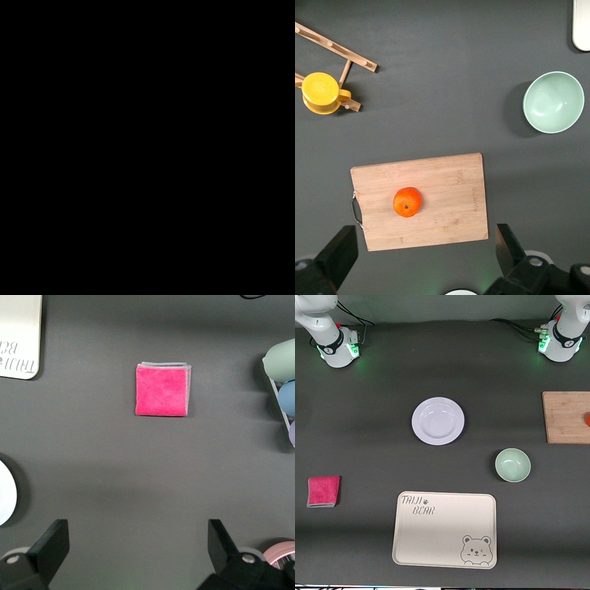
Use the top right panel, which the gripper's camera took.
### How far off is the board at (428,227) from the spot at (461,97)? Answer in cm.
34.5 cm

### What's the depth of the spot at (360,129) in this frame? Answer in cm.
Approximately 58.2 cm.

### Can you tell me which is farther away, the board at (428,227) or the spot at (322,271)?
The board at (428,227) lies farther out.

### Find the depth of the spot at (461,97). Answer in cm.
That's 56.7 cm.

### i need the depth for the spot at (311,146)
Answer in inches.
It's about 23.2 in away.

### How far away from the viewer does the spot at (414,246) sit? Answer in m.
About 0.636 m.

